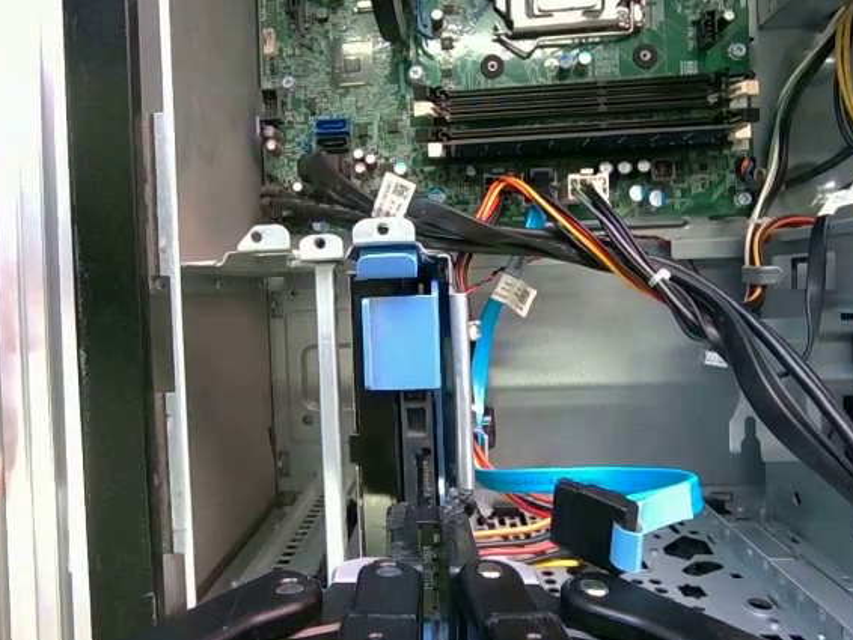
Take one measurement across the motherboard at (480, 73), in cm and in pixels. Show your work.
Real span ≈ 24.2 cm
Endpoints: (261, 73), (751, 73)
Span in pixels = 751 - 261 = 490 px
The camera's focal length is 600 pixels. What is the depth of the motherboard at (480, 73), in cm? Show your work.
Distance = focal length × real span / span in pixels = 600 × 24.2 / 490 = 29.6 cm
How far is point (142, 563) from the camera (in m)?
0.157
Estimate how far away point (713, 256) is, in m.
0.299
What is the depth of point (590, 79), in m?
0.294
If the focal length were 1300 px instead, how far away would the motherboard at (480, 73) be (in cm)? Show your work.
Distance = focal length × real span / span in pixels = 1300 × 24.2 / 490 = 64.2 cm
